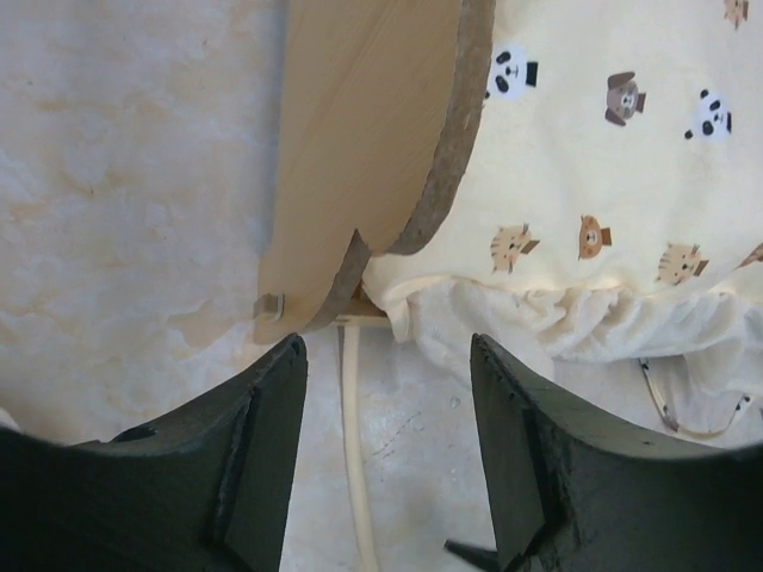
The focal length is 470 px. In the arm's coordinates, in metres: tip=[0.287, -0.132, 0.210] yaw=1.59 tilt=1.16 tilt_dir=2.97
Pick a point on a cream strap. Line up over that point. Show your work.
Cream strap: at (351, 340)
Spot straight below the gripper: (282, 378)
Error right in the image ≈ 0.047 m
Error up in the image ≈ 0.028 m
Image right, in the arm's axes = (cos(yaw), sin(yaw)) = (cos(1.59), sin(1.59)) = (-0.019, 1.000)
Image up, in the arm's axes = (-sin(yaw), cos(yaw)) = (-1.000, -0.019)
Move = error right × image right + error up × image up = 0.047 × (-0.019, 1.000) + 0.028 × (-1.000, -0.019) = (-0.029, 0.046) m
Target = tip + move = (0.287, -0.132) + (-0.029, 0.046) = (0.258, -0.086) m
Length of the move = √((-0.029)² + 0.046²) = 0.054 m
Lined up before moving (within 0.02 m)? 0.054 ≥ 0.02, so no
